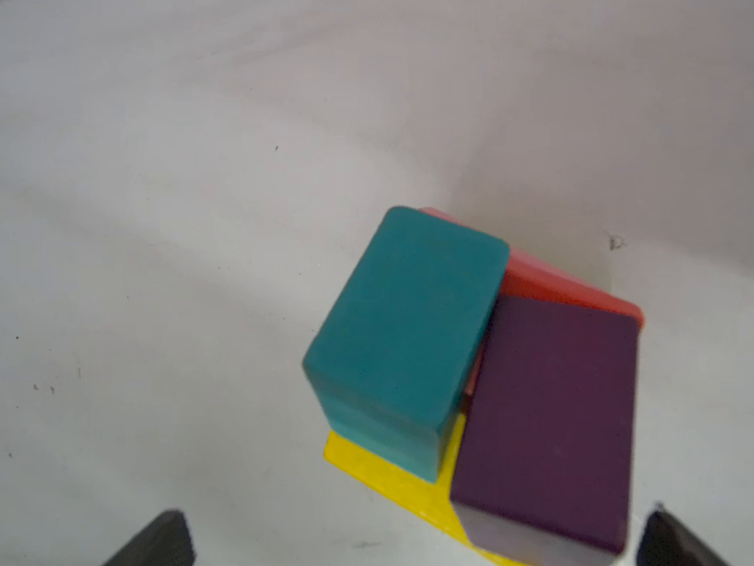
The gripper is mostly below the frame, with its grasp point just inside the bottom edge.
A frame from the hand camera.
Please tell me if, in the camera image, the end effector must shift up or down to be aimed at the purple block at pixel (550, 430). up
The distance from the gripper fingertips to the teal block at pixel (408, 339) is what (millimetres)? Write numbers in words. thirty-six millimetres
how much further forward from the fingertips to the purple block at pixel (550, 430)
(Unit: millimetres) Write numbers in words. six millimetres
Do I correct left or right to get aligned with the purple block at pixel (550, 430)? right
